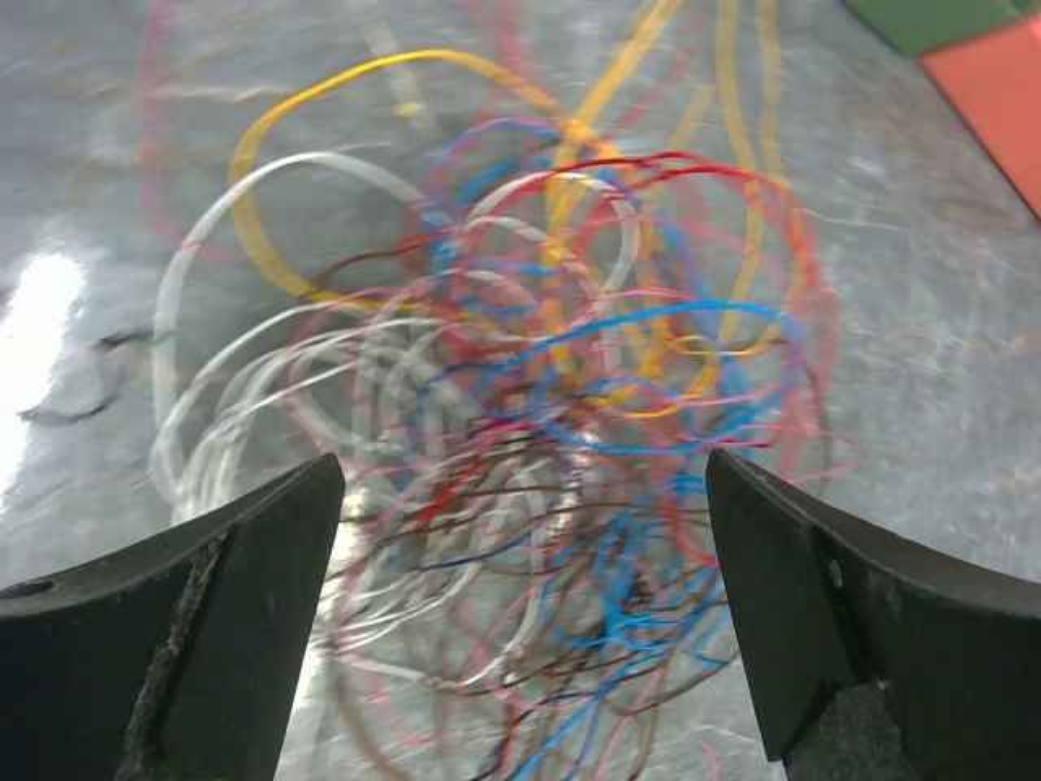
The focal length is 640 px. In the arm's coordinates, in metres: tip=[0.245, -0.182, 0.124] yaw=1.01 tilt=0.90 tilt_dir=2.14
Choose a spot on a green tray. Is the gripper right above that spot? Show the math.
Green tray: at (916, 28)
Where the gripper would land: (389, 418)
Offset right in the picture: about 0.277 m
Offset up in the picture: about 0.193 m
Picture right, in the arm's axes = (cos(yaw), sin(yaw)) = (cos(1.01), sin(1.01)) = (0.532, 0.847)
Picture up, in the arm's axes = (-sin(yaw), cos(yaw)) = (-0.847, 0.532)
Move = offset right * picture right + offset up * picture up = 0.277 * (0.532, 0.847) + 0.193 * (-0.847, 0.532) = (-0.016, 0.337) m
Target = tip + move = (0.245, -0.182) + (-0.016, 0.337) = (0.229, 0.155) m
Length of the move = sqrt((-0.016)^2 + 0.337^2) = 0.337 m
Lined up (within 0.02 m)? 0.337 >= 0.02, so no
